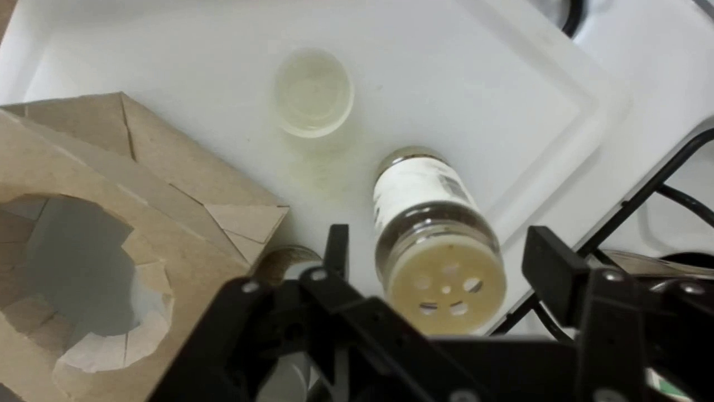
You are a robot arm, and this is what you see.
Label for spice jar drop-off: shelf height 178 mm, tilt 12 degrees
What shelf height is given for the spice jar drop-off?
178 mm
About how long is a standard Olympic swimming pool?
50 metres
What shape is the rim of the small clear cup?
The rim of the small clear cup is round.
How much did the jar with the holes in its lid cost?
The photo doesn't show a price, so I can't tell what the jar cost.
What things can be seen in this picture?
There is a brown paper bag with a hole in it, a jar with a holed lid, a small clear cup, a white board or tray, a black wire rack and a black gripper.
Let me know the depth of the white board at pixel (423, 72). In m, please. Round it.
0.21
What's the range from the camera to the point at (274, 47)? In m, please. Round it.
0.21
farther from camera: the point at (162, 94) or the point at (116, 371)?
point at (162, 94)
